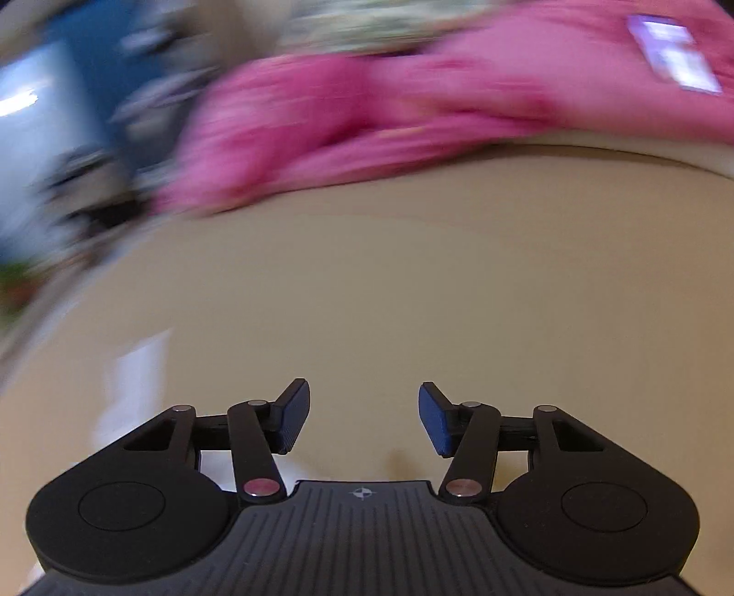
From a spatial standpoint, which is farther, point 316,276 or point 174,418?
point 316,276

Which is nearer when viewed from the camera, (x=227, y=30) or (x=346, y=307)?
(x=346, y=307)

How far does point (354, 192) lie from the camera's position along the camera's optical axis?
549 millimetres

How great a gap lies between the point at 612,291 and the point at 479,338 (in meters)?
0.13

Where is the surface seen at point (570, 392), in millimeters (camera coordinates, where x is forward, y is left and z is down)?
(202, -143, 59)

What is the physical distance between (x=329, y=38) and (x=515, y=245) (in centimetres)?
69.8

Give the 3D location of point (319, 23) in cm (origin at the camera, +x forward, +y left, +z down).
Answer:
(62.9, 11.7, -71.3)

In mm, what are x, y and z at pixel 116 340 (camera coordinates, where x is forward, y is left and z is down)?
(493, 449, 59)

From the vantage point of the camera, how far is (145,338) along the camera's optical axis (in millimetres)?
457

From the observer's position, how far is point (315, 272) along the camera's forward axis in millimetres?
411

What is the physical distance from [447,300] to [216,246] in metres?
0.47

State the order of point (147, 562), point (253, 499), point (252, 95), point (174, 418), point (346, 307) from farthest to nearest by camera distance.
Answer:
point (252, 95) > point (346, 307) > point (174, 418) > point (253, 499) > point (147, 562)

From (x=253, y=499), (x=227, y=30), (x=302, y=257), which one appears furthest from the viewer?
(x=227, y=30)

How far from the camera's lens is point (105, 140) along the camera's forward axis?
1.46 meters

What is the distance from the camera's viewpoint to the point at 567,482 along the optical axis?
0.05 meters

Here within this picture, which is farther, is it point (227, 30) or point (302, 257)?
point (227, 30)

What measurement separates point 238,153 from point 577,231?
74.8 centimetres

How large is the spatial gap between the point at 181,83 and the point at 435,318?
1952mm

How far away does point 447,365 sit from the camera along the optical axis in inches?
10.12

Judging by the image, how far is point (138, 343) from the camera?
0.46 m

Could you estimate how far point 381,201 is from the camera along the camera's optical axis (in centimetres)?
49.2

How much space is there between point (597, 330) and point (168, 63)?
2736 millimetres

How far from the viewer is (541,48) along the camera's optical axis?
394mm
